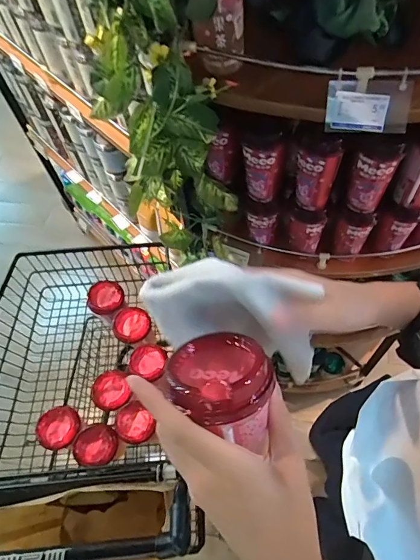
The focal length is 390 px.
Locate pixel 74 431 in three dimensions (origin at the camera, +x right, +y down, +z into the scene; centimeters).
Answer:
(-25.7, 30.2, 76.1)

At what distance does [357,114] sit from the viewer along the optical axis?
0.496 m

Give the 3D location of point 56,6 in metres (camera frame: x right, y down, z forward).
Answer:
(-0.276, -0.498, 0.807)

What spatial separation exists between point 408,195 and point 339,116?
0.760ft

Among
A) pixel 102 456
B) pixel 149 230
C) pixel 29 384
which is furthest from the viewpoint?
pixel 149 230

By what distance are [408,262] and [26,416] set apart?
914 mm

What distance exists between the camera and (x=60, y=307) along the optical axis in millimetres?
1065

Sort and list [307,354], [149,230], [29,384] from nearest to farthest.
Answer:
[307,354] < [29,384] < [149,230]

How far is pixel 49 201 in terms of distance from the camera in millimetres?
2362

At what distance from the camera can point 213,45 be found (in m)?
0.539

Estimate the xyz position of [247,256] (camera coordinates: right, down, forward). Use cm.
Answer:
(8.6, -4.2, 82.0)

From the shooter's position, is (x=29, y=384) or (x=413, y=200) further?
(x=29, y=384)

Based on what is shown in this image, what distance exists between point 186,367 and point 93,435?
0.557 meters

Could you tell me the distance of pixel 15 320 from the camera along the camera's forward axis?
0.931 meters

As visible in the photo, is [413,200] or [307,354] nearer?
[307,354]

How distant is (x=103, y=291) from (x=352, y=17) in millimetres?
672

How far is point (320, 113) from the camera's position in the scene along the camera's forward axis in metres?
0.517

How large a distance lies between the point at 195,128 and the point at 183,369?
0.428m

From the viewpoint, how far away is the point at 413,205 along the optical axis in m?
0.661

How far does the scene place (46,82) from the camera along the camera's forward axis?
3.557 feet

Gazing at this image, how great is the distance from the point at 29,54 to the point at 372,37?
90.3cm

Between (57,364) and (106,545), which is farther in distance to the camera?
(57,364)

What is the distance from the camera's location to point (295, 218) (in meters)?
0.707
